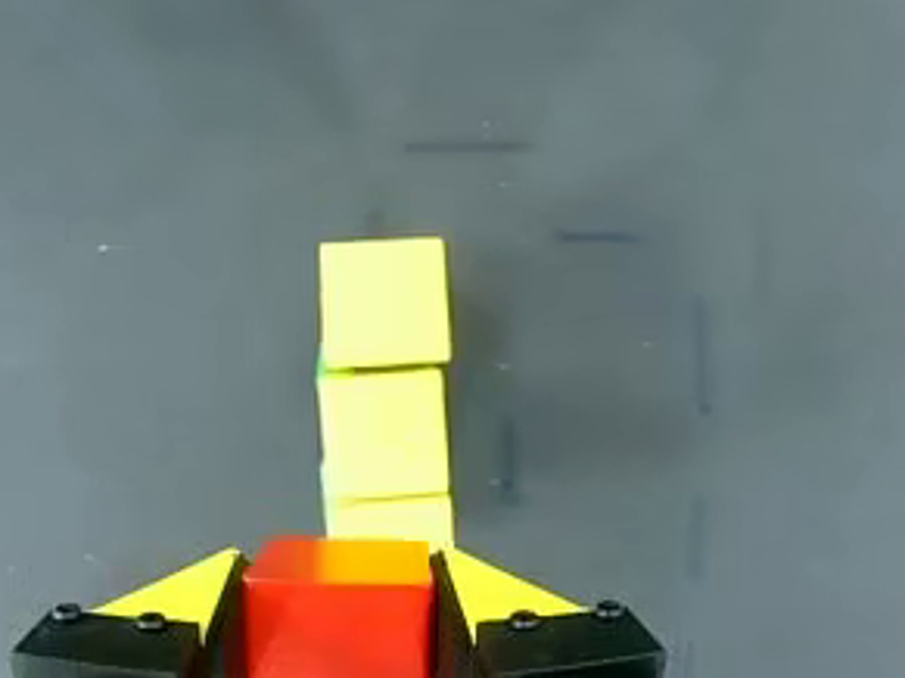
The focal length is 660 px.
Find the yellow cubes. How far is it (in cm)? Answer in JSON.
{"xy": [390, 359], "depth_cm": 15.6}
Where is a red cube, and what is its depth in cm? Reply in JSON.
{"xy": [337, 651], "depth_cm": 9.2}
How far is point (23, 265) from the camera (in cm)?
25.3
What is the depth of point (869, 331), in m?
0.237
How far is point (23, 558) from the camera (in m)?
0.249
